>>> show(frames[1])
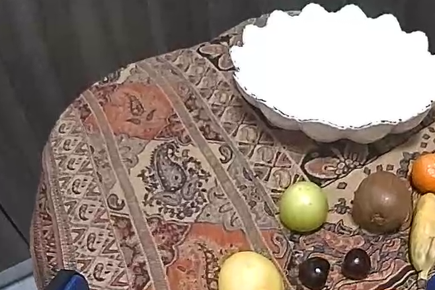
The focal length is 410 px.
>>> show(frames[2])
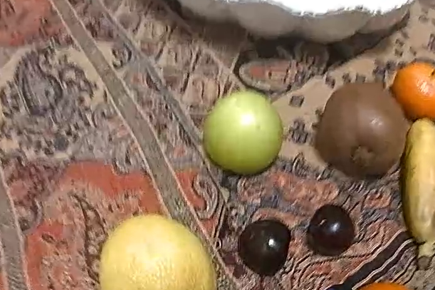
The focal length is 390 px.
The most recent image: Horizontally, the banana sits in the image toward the right.
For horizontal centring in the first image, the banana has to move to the left.
